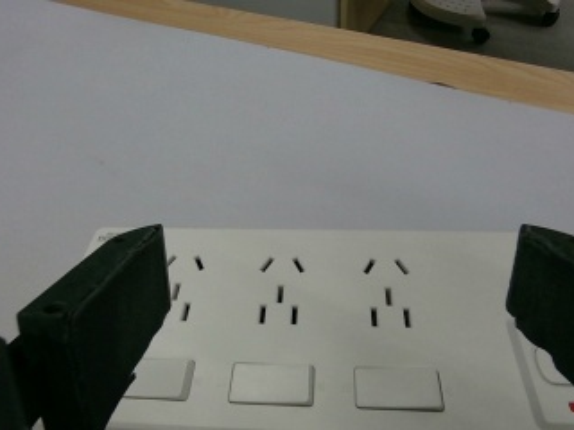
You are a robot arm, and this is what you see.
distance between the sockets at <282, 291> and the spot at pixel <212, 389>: 45 mm
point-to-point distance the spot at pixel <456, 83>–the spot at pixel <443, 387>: 272 mm
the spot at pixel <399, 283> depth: 159 mm
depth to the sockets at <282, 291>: 162 mm
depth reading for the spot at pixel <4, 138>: 284 mm
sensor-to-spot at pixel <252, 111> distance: 283 mm
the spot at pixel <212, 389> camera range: 138 mm
